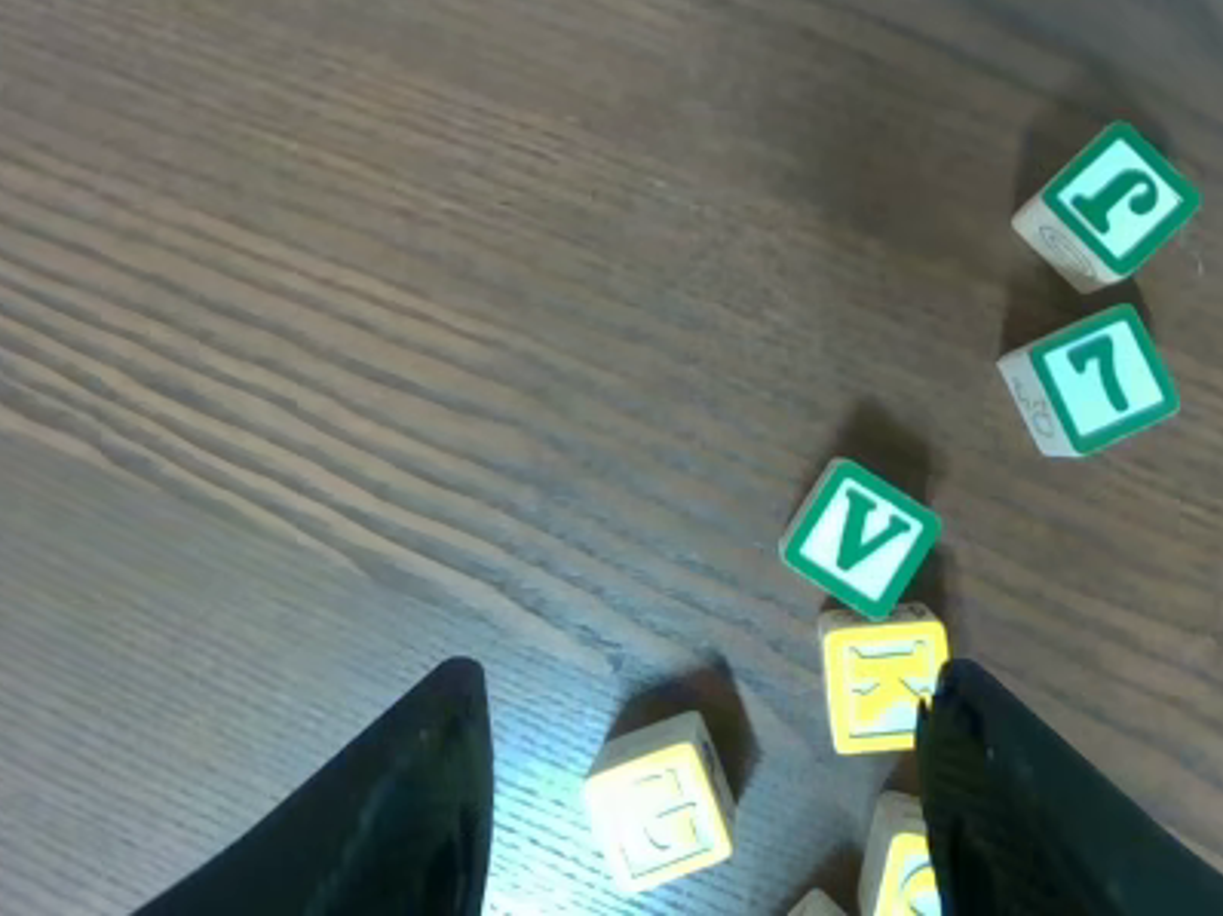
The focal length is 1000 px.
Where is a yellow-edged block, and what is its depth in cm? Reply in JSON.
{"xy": [884, 654], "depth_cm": 24.5}
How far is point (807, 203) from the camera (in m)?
0.286
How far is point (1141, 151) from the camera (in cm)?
25.2
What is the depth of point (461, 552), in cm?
28.4
